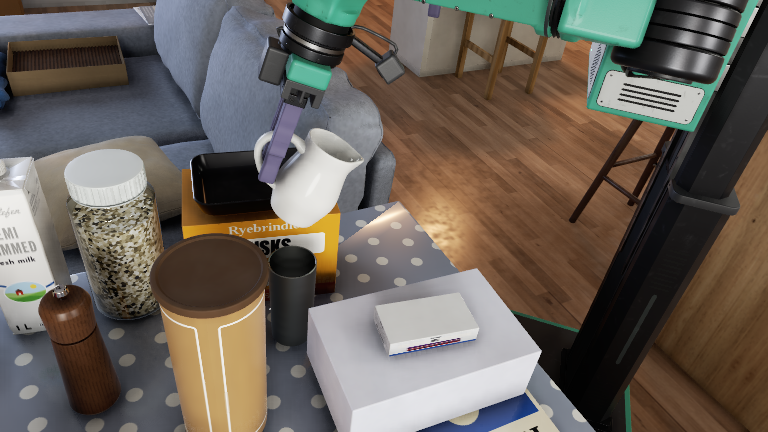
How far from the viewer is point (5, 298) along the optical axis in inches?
26.97

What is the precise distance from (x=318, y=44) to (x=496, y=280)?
160.5cm

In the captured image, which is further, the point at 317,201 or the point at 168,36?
the point at 168,36

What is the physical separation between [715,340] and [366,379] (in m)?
1.451

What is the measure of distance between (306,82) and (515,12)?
0.198m

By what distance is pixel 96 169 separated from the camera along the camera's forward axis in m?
0.662

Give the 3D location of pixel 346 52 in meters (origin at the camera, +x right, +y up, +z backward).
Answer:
(-0.233, 1.018, -3.522)

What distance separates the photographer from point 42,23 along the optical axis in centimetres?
215.9

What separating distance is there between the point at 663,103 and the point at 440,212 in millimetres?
1493

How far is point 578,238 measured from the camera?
88.86 inches

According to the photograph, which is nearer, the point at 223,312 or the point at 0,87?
the point at 223,312

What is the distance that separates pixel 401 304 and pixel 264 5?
4.432 ft

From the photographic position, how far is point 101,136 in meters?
1.758

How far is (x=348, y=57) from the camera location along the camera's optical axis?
3462 mm

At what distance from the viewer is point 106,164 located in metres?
0.672

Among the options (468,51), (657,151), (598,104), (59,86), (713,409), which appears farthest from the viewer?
(468,51)

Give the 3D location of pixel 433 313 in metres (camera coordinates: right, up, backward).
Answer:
(0.058, -0.115, -0.665)

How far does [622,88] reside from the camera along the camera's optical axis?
82.8cm

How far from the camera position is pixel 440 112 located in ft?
9.862

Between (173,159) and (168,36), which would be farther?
(168,36)

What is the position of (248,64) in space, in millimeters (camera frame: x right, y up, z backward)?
(-331, 370, -1384)

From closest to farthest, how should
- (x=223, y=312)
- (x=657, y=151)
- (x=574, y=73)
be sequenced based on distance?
(x=223, y=312) < (x=657, y=151) < (x=574, y=73)

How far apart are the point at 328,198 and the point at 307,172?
39mm
